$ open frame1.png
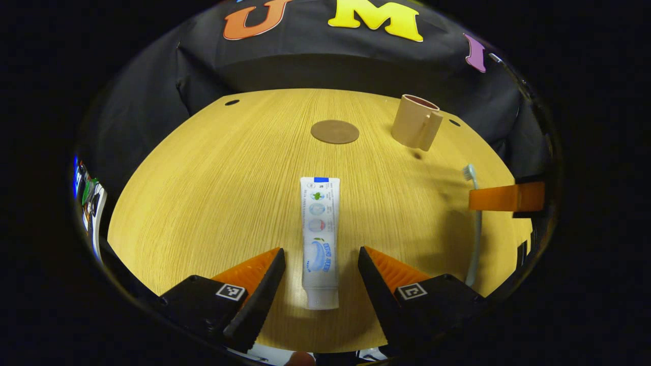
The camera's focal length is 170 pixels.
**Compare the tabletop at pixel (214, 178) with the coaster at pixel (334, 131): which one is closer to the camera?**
The tabletop.

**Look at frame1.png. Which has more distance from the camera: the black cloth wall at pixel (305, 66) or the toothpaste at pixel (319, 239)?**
The black cloth wall.

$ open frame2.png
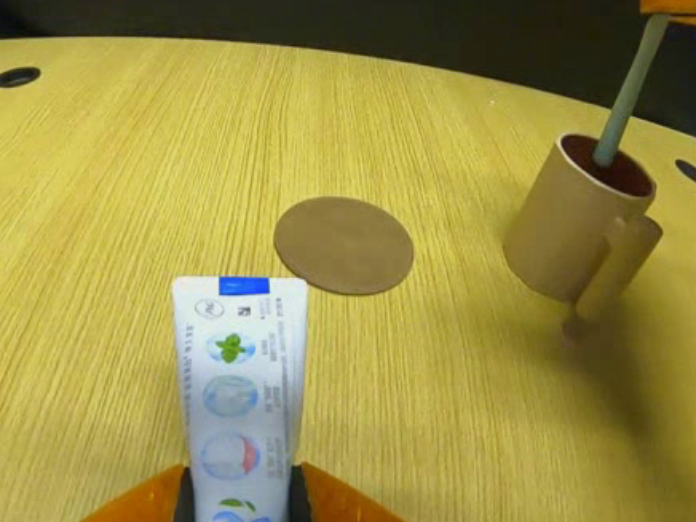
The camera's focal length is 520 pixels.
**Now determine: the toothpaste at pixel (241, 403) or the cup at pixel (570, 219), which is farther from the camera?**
The cup.

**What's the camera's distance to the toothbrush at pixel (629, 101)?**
25.0 cm.

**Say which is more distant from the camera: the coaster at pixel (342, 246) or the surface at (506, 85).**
The surface at (506, 85).

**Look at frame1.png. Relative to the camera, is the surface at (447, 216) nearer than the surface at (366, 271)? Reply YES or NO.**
NO.

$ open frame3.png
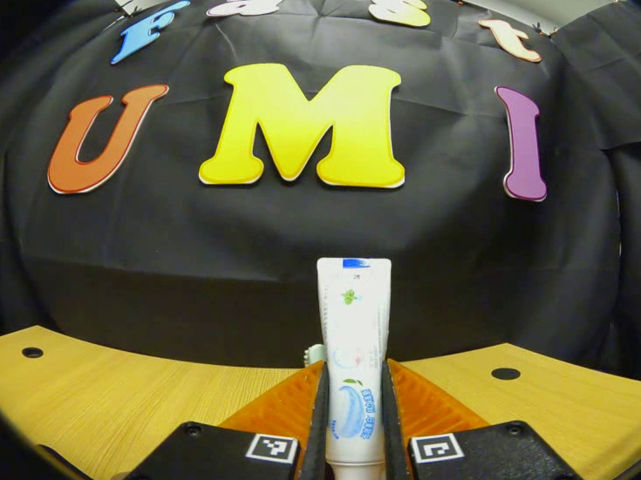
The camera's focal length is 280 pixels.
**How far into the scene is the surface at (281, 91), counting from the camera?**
43.7 cm.

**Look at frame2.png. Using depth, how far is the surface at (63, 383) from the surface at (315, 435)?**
12.4 cm.

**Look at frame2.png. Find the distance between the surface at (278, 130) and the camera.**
40.3 cm.

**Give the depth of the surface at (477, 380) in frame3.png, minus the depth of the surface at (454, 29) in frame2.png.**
-22.2 cm.

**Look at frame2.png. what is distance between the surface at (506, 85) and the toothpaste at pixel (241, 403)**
58.4 cm.

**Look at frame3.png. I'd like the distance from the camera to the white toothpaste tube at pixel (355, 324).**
13.1 cm.

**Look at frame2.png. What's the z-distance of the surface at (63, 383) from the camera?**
21.0 cm.

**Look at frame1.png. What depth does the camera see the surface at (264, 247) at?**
14.6 cm.

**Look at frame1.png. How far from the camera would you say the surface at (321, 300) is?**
10.5 cm.

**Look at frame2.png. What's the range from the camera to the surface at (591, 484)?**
22.6 cm.

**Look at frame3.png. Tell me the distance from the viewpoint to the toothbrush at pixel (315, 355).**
14.7 cm.

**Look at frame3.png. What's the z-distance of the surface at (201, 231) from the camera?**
39.7 cm.

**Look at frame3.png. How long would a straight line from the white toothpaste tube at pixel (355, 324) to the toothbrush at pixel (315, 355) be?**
3.8 cm.

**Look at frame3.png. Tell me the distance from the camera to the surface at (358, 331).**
12.9 cm.

